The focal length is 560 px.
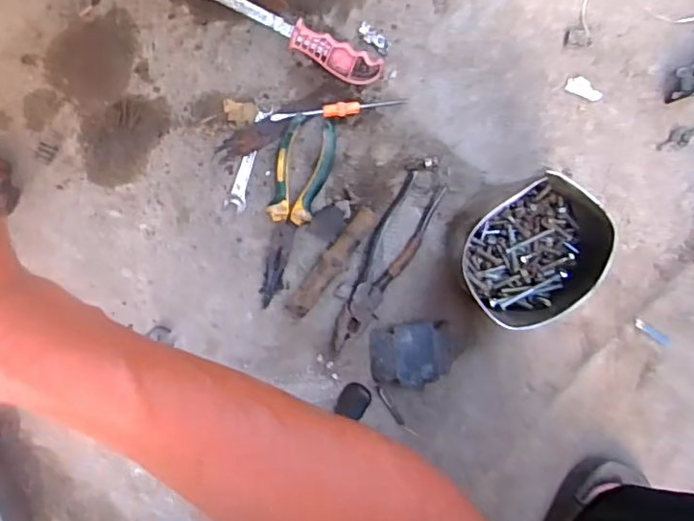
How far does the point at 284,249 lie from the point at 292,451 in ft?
1.048

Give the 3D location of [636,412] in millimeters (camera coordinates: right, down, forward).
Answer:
(318, 167, 620)

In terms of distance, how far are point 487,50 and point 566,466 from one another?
17.92 inches

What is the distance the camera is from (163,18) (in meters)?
0.545

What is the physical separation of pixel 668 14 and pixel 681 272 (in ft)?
0.906

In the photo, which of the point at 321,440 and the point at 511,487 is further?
the point at 511,487

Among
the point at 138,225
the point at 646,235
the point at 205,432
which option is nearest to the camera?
the point at 205,432

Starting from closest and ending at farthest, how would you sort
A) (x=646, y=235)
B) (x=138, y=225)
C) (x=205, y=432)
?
1. (x=205, y=432)
2. (x=138, y=225)
3. (x=646, y=235)

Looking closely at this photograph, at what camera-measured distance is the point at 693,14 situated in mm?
605

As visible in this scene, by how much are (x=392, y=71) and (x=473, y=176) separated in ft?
0.455

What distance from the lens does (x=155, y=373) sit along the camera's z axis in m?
0.242

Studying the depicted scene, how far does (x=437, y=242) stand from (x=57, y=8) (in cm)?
44.1

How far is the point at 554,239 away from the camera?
56.7 centimetres

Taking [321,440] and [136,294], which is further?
[136,294]

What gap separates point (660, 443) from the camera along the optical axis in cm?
62.1

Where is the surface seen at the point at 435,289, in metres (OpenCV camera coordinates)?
(0.094, 0.031, 0.602)

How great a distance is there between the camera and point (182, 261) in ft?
1.837

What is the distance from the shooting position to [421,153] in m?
0.587

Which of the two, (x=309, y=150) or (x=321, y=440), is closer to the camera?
(x=321, y=440)

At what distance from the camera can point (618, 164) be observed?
60.8 centimetres

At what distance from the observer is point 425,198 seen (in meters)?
0.594

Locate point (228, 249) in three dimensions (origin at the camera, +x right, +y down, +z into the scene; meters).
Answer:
(-0.122, -0.011, 0.570)

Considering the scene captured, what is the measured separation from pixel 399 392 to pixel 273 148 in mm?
290
